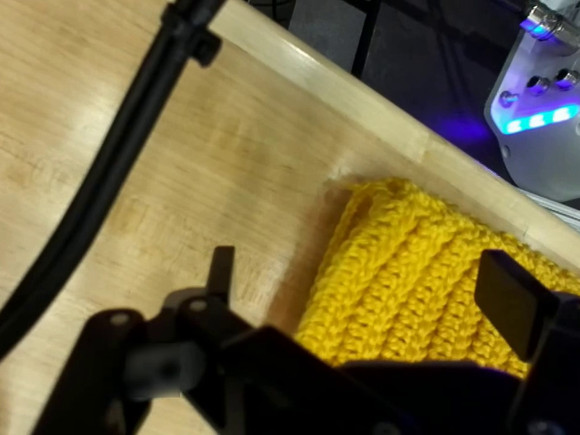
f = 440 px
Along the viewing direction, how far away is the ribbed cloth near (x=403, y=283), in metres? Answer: 0.209 m
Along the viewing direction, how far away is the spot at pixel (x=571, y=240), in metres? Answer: 0.266 m
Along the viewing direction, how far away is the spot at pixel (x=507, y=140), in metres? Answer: 0.445 m
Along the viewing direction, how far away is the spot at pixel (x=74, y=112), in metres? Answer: 0.182 m
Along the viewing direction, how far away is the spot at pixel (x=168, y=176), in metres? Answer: 0.195 m
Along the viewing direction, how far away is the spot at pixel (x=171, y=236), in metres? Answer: 0.198 m
